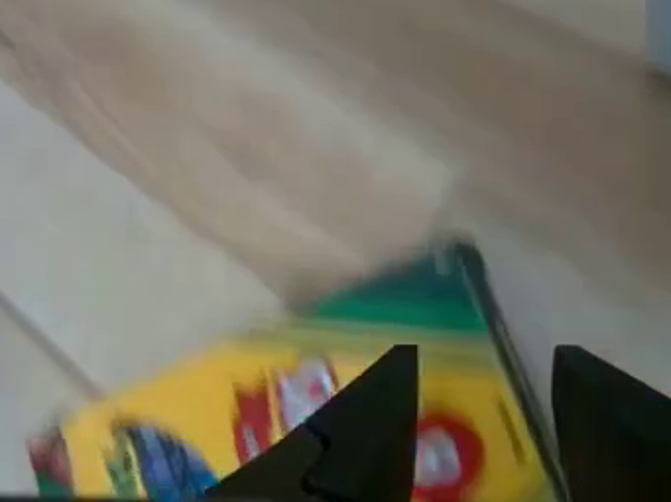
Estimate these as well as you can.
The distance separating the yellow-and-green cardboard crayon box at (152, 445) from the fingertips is 8 centimeters.
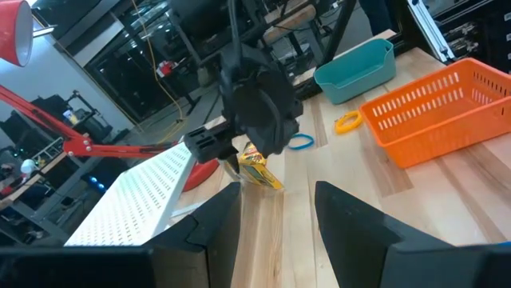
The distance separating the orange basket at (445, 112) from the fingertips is 37 centimeters.
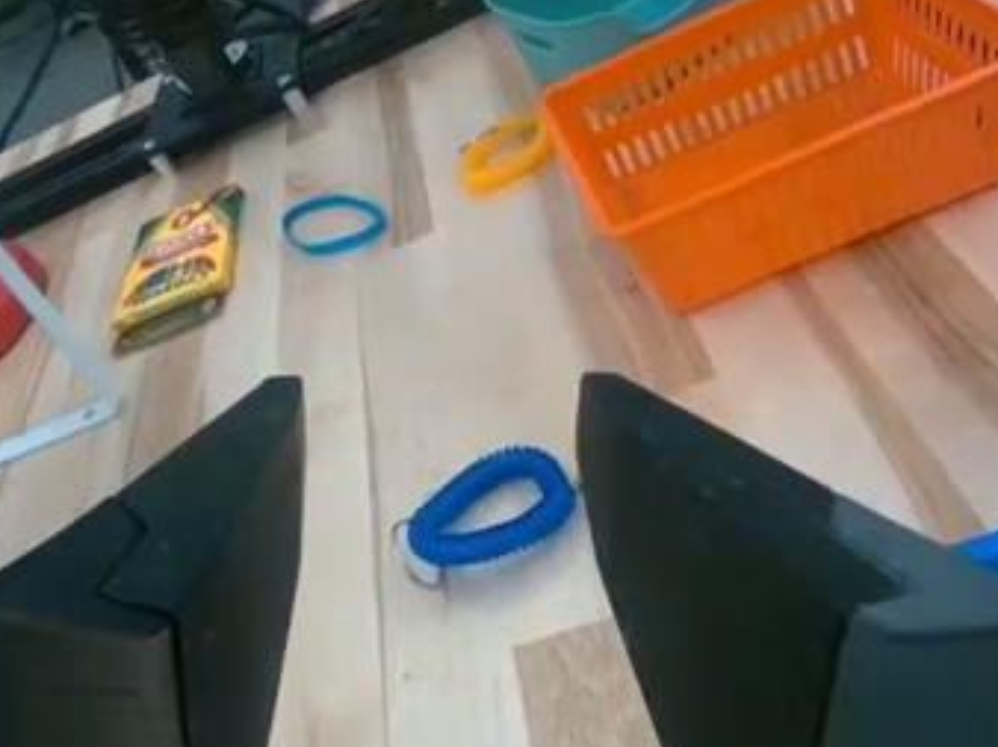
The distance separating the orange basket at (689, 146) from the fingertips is 34 centimeters.
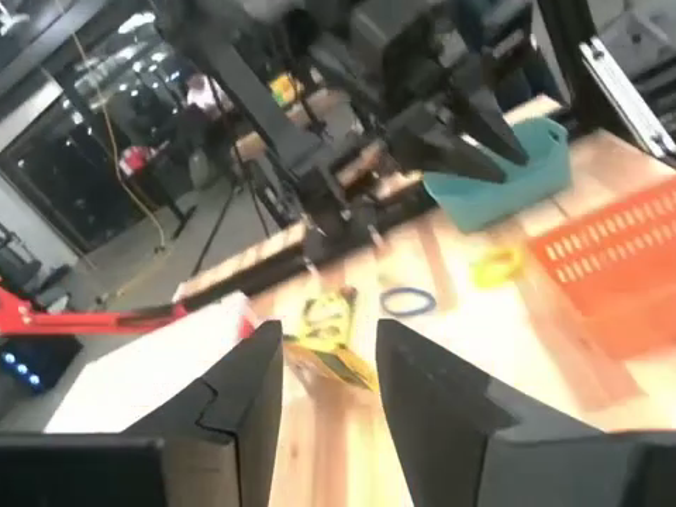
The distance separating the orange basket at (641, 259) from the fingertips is 39 centimeters.
